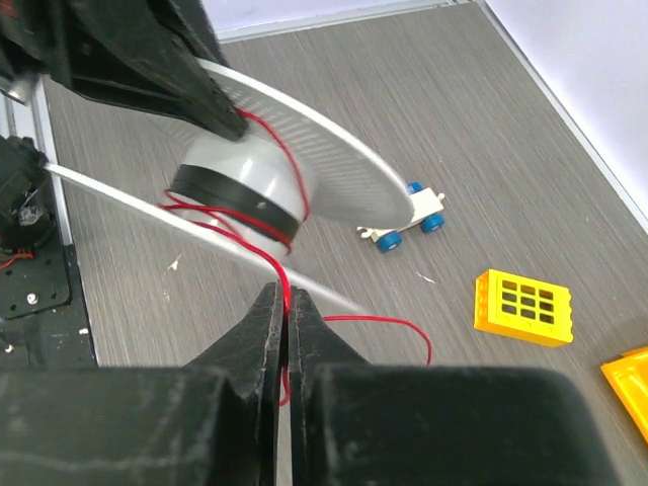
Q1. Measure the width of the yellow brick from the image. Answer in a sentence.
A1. The true width of the yellow brick is 0.069 meters.

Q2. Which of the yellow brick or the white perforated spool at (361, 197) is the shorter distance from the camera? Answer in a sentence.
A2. Of the yellow brick and the white perforated spool at (361, 197), the camera is closer to the white perforated spool.

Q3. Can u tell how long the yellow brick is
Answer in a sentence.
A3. From one end to the other, the yellow brick is roughly 0.102 meters.

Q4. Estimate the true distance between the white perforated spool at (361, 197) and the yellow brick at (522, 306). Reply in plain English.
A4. Straight-line distance, the white perforated spool at (361, 197) to the yellow brick at (522, 306): 0.340 meters.

